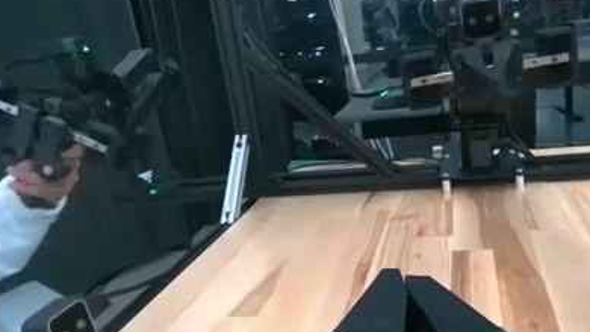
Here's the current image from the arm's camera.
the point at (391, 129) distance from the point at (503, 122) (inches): 15.8
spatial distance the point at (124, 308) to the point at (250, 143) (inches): 13.9
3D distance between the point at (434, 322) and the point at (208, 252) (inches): 23.3
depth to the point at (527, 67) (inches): 20.8
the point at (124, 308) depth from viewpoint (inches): 20.4
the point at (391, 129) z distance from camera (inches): 43.1
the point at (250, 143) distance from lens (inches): 31.6
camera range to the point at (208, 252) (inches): 25.4
